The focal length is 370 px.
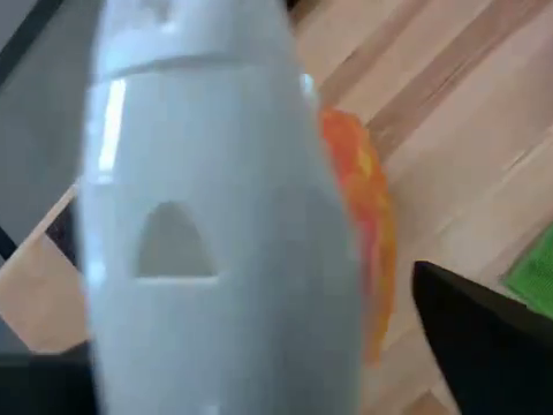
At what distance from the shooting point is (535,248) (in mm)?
267

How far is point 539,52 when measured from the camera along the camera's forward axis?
264 mm

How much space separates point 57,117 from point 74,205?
1144mm

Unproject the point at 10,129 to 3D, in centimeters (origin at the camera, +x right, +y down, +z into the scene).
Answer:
(-92.9, -27.2, 133.2)

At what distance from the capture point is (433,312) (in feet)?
0.303

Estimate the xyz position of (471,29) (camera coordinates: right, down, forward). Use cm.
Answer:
(14.7, -13.4, 27.4)

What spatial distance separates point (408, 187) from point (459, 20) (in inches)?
5.15

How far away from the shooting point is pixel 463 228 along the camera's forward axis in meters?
0.280

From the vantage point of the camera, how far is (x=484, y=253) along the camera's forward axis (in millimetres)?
277

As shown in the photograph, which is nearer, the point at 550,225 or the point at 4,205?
the point at 550,225

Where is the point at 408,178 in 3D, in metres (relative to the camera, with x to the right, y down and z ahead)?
(0.103, -0.023, 0.288)

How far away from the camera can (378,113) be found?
291mm

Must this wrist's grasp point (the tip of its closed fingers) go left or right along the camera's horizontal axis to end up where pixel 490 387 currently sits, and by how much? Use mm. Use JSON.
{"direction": "right", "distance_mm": 28}

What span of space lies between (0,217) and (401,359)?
1516mm

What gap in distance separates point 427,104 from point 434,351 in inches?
9.26

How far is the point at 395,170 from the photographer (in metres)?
0.290

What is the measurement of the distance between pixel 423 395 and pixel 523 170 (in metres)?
0.192

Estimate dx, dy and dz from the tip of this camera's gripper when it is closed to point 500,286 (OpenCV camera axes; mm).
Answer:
(154, 39, 162)

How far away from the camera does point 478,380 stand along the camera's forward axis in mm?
74

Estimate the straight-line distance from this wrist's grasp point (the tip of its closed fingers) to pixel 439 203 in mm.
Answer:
208

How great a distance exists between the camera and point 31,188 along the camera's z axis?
1.318 meters

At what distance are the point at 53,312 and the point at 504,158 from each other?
0.410 meters

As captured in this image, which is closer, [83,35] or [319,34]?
[319,34]

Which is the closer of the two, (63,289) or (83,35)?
(63,289)

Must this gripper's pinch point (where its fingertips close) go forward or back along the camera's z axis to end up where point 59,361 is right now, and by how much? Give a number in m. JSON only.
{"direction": "back", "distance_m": 0.069}
